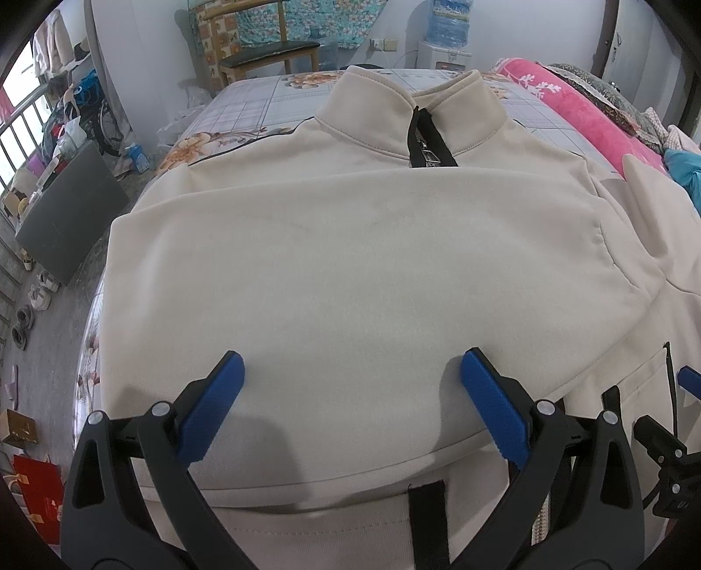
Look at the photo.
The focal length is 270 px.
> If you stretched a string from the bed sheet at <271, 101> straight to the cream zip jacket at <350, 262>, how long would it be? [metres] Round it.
0.30 m or so.
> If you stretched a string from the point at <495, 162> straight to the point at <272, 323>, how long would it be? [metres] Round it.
0.21 m or so.
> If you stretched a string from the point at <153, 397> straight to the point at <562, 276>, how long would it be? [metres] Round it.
0.23 m or so.
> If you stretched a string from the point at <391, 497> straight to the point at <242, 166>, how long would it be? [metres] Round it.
0.22 m or so.
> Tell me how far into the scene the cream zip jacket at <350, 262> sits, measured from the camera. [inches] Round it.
It's roughly 5 in from the lens.
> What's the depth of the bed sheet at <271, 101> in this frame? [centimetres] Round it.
About 29 cm from the camera.
